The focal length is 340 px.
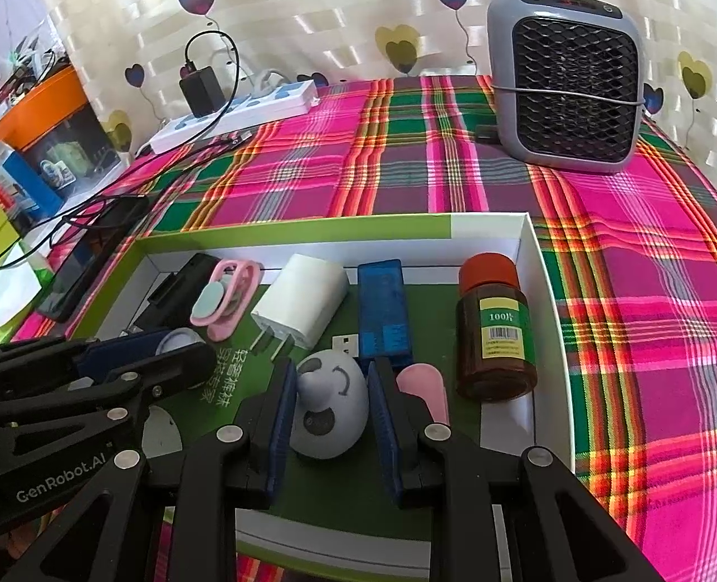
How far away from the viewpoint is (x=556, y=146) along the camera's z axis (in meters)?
0.19

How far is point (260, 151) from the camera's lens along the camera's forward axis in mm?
316

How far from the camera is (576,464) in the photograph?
0.10 metres

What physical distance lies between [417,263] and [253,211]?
0.14 metres

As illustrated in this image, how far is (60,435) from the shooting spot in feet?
0.22

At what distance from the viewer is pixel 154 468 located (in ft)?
0.21

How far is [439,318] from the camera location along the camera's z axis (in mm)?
154

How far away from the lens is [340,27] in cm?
35.7

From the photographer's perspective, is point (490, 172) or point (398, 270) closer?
point (398, 270)

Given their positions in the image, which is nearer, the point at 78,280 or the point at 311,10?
the point at 78,280

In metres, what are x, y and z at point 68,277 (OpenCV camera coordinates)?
(-0.275, -0.011, 0.241)

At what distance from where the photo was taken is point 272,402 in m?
0.09

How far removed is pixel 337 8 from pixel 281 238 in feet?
1.23

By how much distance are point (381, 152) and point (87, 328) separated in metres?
0.25

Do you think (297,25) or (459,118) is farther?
(297,25)

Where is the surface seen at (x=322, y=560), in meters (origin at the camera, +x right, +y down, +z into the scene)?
(-0.011, 0.098, 0.096)

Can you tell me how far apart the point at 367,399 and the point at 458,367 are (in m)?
0.04
